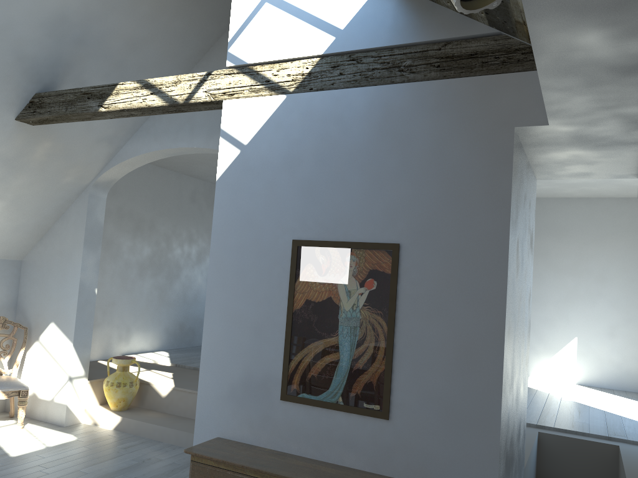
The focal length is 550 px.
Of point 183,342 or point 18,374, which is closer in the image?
point 18,374

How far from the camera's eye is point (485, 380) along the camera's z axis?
3.05m

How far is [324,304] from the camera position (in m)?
3.52

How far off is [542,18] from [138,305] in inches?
303

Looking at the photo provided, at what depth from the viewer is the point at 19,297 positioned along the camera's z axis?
21.9 ft

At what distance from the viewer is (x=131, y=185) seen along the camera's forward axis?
27.2ft

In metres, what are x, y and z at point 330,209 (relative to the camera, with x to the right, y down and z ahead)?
(0.07, -0.19, 3.57)

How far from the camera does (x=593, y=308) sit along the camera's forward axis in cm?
858

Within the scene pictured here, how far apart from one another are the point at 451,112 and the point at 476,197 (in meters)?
0.54

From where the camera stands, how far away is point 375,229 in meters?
3.42

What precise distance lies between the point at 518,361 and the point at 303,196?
181 cm

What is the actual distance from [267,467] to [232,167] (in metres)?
2.00

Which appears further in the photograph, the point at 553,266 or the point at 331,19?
the point at 553,266

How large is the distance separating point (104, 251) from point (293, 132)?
5113 millimetres

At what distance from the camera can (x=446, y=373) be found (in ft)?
10.3

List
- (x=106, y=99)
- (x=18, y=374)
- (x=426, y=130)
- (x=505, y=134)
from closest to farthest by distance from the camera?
(x=505, y=134) → (x=426, y=130) → (x=106, y=99) → (x=18, y=374)

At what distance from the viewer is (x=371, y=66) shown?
11.7 ft

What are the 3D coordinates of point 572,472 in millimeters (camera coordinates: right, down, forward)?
(2473, 2273, 5382)

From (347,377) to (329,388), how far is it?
0.14 m

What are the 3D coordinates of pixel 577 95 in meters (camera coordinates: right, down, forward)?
(1.20, -0.67, 2.56)

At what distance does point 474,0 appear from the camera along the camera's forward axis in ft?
5.00

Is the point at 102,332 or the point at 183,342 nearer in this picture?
the point at 102,332

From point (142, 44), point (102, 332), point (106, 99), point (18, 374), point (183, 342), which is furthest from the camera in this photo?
point (183, 342)
